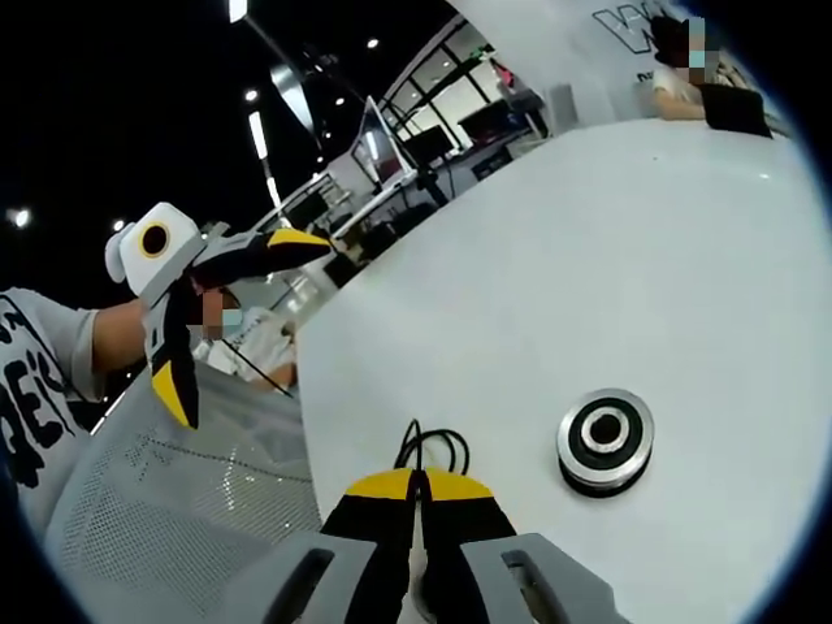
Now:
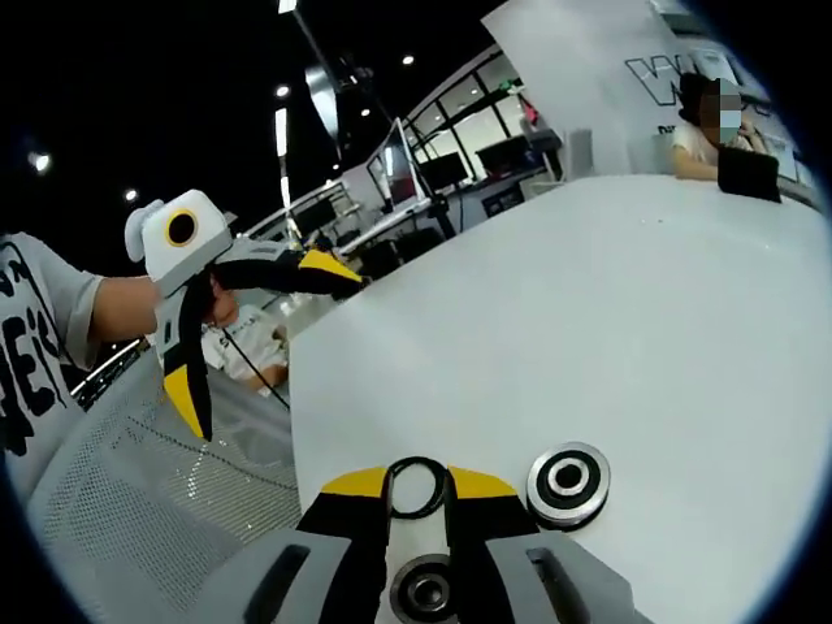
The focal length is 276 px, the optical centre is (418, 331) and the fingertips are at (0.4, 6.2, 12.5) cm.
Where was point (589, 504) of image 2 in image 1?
[634, 461]
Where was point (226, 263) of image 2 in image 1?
[203, 263]
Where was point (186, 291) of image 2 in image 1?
[169, 298]
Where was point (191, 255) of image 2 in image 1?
[168, 263]
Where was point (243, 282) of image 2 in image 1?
[224, 278]
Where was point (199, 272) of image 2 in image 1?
[179, 277]
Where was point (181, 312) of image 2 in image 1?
[165, 317]
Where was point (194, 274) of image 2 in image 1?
[174, 280]
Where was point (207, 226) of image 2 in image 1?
[178, 233]
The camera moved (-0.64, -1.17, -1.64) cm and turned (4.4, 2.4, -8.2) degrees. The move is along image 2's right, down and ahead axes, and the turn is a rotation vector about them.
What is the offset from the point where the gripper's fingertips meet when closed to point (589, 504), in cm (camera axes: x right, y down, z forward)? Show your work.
In image 1: (634, 461)
Lens distortion: too large to triangulate
Estimated depth ≈ 8.5 cm
Right of the camera ≈ 7.5 cm
Down from the camera ≈ 7.6 cm
Offset = (right, down, depth) - fingertips = (7.5, 7.6, 8.5) - (0.4, 6.2, 12.5) = (7.1, 1.4, -4.0) cm
Between the fingers? no
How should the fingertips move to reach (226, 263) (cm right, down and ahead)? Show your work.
In image 1: (203, 263)
Lens distortion: too large to triangulate
Estimated depth ≈ 17.9 cm
Right of the camera ≈ -15.5 cm
Down from the camera ≈ -5.5 cm
Offset = (right, down, depth) - fingertips = (-15.5, -5.5, 17.9) - (0.4, 6.2, 12.5) = (-15.9, -11.7, 5.4) cm
Between the fingers? no
